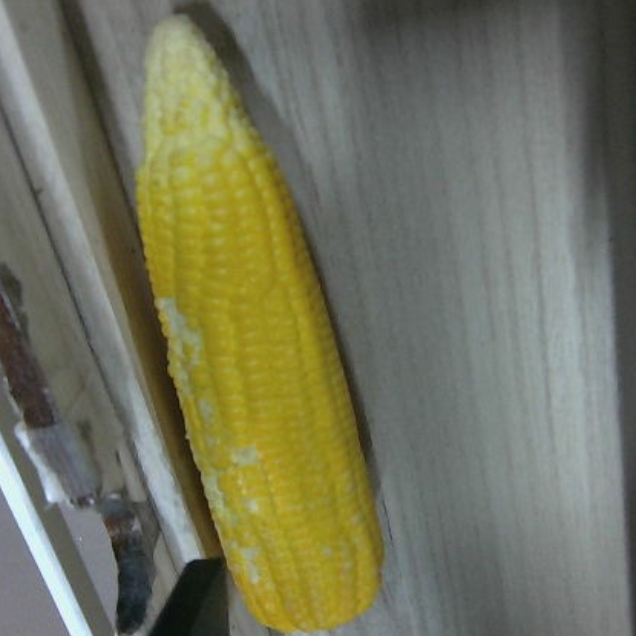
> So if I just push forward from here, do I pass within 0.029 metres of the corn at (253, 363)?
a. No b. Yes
a.
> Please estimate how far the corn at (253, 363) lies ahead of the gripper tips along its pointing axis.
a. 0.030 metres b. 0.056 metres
a.
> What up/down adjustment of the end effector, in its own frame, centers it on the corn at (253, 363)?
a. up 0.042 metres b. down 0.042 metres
a.
